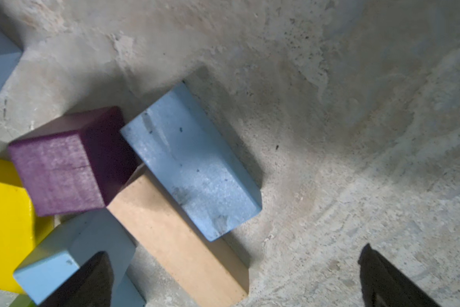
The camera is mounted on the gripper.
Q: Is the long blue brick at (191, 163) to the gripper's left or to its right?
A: left
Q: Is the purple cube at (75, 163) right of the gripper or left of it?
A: left
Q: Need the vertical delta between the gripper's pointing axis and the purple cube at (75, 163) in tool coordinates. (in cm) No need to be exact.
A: up: 3 cm
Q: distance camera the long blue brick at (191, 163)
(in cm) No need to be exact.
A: 11 cm
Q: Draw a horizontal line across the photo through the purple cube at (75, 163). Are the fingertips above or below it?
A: below
